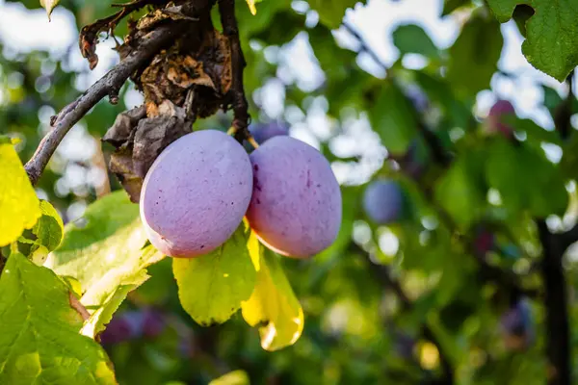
Using depth, how far is point x=111, y=243 from the plum at x=196, y=193? No need to be exact. Tell me briefly.

Around 6 cm.

What depth does the camera see the plum at x=196, y=193 at? No need to be exact. Tell me briefly.

29 cm from the camera.

Estimate the camera's range to the green leaf at x=105, y=255. No need to be exact. Tell me briefly.

Roughly 34 cm.

Could you check which is nearer to the camera, the yellow leaf at x=274, y=306 or the twig at x=97, y=95? Tell me briefly.

The nearer one is the twig.

Which one is closer to the lens, point x=206, y=292 or point x=13, y=303, in this image? Tell me briefly.

That's point x=13, y=303.

what is distance between point x=206, y=292 and the green leaf at x=105, y=255
No need to be exact. Tell me briefly.

Roughly 5 cm.

For this image, determine the depth of point x=111, y=243. No need to be exact. Tell me briefly.

Somewhere near 34 cm.

Kindly provide the distance between point x=180, y=66 and the twig at x=97, y=95. No need to be exact. Tell me briefly.

They're about 5 cm apart.

